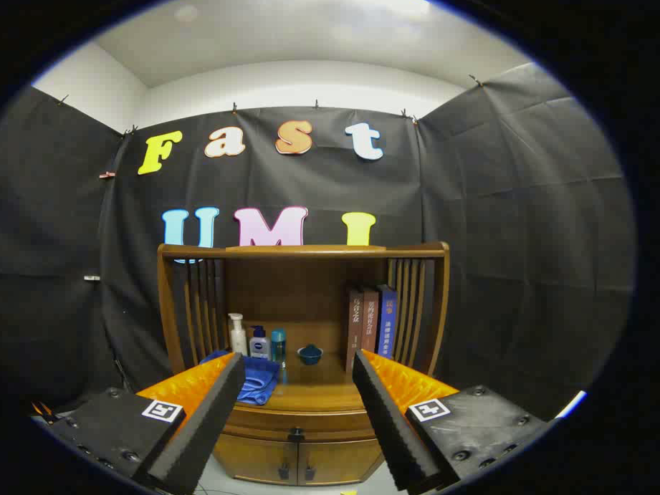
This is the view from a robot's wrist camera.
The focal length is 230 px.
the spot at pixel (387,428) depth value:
0.065 m
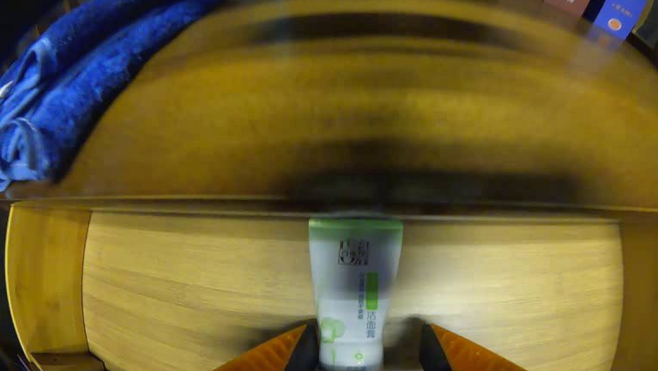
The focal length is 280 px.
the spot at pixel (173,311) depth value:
0.152 m
